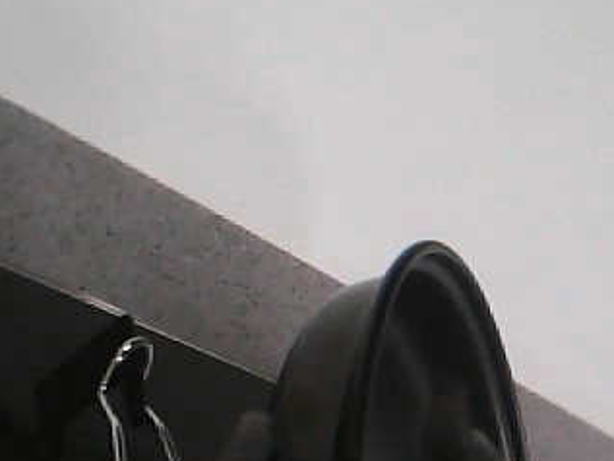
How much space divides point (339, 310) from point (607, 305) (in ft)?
1.526

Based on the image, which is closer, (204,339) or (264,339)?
(204,339)

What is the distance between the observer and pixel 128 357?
30.0 centimetres

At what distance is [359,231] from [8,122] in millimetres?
195

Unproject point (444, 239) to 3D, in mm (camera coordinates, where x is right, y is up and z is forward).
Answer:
(80, -5, 545)

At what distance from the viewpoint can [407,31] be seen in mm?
434

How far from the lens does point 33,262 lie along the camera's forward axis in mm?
390

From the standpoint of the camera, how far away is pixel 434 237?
21.35 inches

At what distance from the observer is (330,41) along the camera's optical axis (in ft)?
1.423

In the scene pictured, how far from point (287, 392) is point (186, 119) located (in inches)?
12.03

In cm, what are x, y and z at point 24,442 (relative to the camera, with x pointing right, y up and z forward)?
(-9.2, -7.0, 31.6)

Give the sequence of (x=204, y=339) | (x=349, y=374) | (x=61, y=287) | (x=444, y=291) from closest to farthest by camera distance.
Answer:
1. (x=349, y=374)
2. (x=444, y=291)
3. (x=61, y=287)
4. (x=204, y=339)

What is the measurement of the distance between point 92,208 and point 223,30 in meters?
0.099

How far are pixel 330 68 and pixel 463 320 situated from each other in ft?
0.707

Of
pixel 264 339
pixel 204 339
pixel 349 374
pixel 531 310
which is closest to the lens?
pixel 349 374

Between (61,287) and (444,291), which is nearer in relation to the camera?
(444,291)

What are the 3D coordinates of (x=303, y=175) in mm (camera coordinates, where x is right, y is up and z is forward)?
(-2, 29, 496)

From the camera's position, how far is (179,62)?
0.435 meters

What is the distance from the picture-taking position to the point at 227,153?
479mm

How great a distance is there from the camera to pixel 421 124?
1.565ft

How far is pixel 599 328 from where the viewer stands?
0.631 meters

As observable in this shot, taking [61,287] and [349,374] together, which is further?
[61,287]

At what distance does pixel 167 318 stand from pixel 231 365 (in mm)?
36
